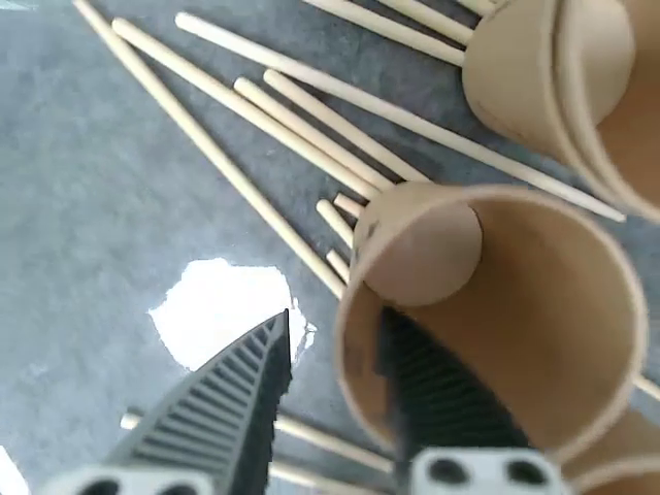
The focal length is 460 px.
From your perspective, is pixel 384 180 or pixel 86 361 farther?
pixel 86 361

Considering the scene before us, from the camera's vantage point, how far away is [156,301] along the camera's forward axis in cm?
20.9

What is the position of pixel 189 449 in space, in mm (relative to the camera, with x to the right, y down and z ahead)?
(-24, 35, 82)

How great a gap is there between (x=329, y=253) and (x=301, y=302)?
0.091ft

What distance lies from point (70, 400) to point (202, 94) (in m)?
0.16

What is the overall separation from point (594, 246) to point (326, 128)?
0.11 m

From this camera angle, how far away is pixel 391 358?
109 millimetres

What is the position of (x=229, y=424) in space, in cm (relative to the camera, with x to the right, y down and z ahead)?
(-1.9, 3.3, 8.8)

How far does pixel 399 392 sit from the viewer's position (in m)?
0.10

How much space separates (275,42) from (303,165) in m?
0.05

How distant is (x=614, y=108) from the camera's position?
0.18 metres

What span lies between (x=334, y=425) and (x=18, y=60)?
0.681 feet

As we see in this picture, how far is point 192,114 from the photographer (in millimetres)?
186

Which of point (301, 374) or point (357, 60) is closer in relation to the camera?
point (357, 60)

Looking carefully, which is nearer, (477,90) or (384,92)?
(477,90)

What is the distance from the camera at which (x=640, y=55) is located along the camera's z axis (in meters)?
0.17

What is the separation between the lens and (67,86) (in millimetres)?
183

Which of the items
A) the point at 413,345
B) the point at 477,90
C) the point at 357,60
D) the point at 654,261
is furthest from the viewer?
the point at 654,261

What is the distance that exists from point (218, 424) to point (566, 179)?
0.567 ft

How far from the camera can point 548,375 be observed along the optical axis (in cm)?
13.1

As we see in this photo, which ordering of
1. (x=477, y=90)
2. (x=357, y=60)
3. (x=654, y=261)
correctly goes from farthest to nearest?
1. (x=654, y=261)
2. (x=357, y=60)
3. (x=477, y=90)

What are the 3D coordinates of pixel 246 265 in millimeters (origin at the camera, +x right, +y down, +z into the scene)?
(-36, 8, 205)

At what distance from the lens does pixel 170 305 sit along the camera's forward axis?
0.688 feet
